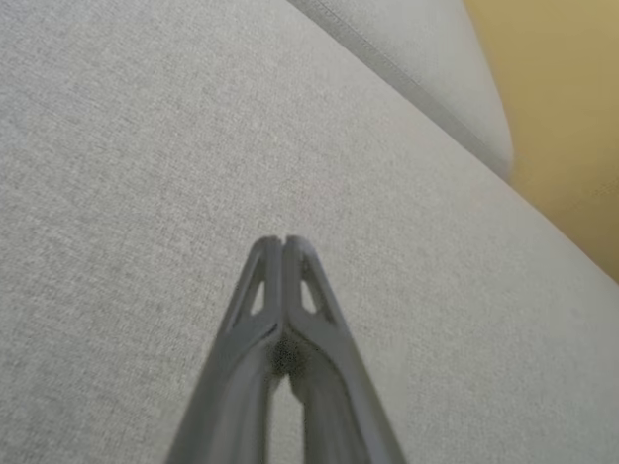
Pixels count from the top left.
Tell me the distance from the viewpoint to the surface at (x=253, y=449). In millimetres, please. Roughly is fine. Answer in JSON.
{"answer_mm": 63}
What depth would a depth sensor at the camera report for the surface at (x=154, y=127) (millimetres)? Roughly is fine. Answer in JSON.
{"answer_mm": 221}
Please report the distance between the lens and the surface at (x=342, y=383). In millimetres, please. Roughly is fine. Answer in JSON.
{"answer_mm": 70}
Which one is less deep in the scene, the surface at (x=457, y=159) or the surface at (x=289, y=427)? Answer in JSON.
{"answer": "surface at (x=289, y=427)"}
